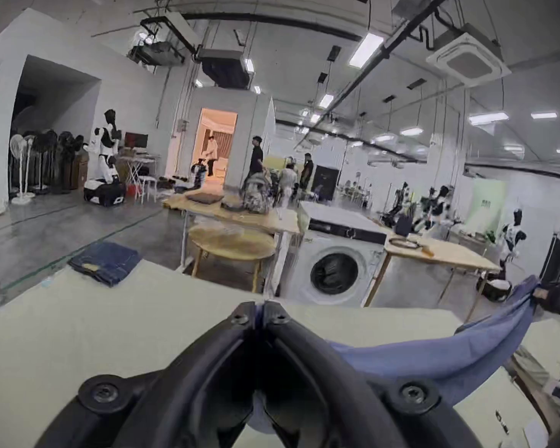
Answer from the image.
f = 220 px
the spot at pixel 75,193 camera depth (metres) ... 2.82
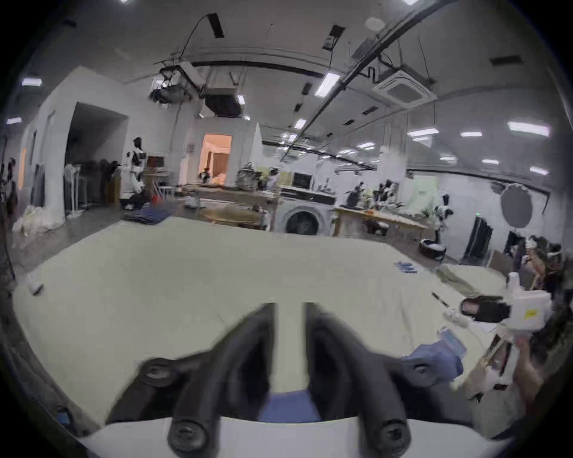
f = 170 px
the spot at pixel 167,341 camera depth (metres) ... 0.26
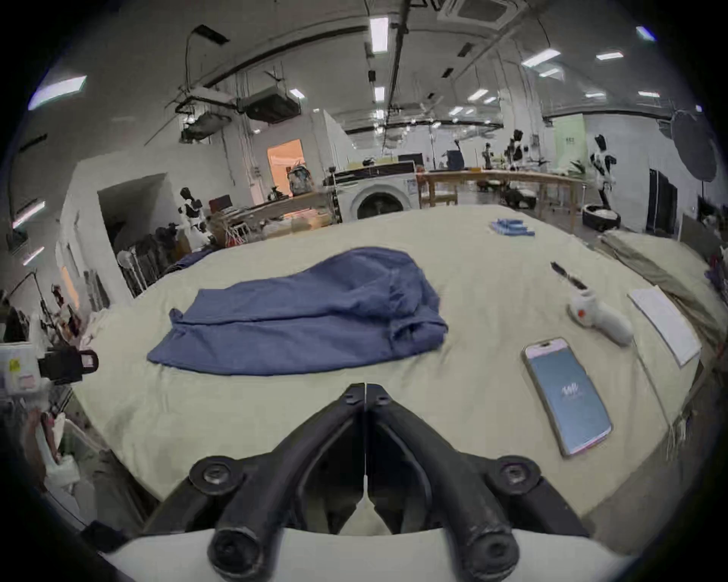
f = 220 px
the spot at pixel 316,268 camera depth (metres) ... 0.52
